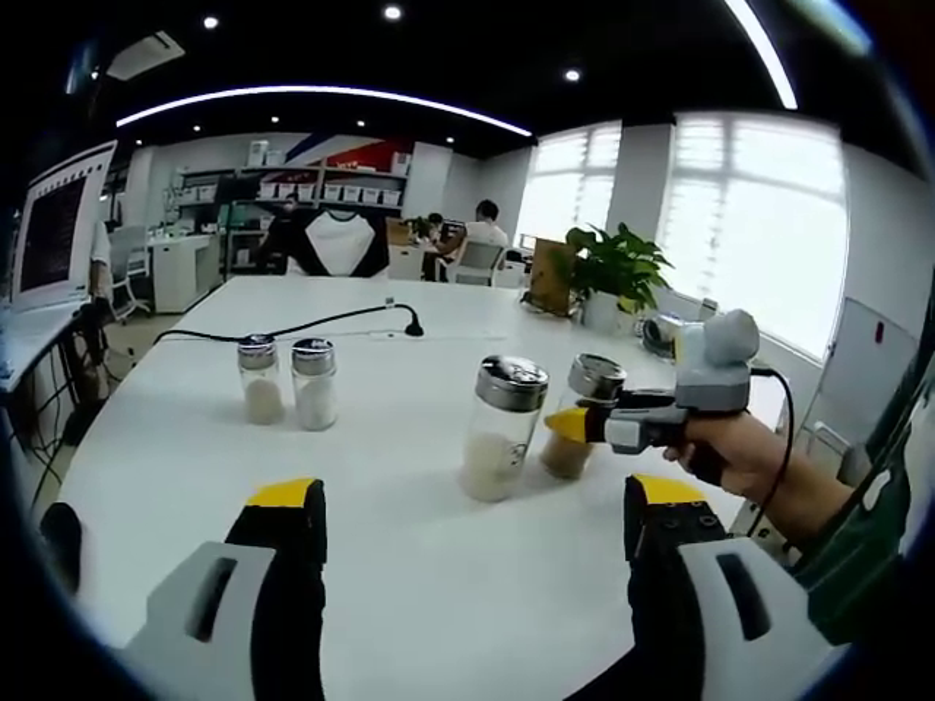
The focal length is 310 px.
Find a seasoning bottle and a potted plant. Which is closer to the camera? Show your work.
Seasoning bottle: pixel (512, 387), depth ≈ 20.7 cm
Potted plant: pixel (615, 273), depth ≈ 86.3 cm
Depths: 20.7 < 86.3
Closer to the camera: seasoning bottle
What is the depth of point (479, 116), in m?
3.034
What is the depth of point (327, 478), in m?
0.228
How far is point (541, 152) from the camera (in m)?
3.664
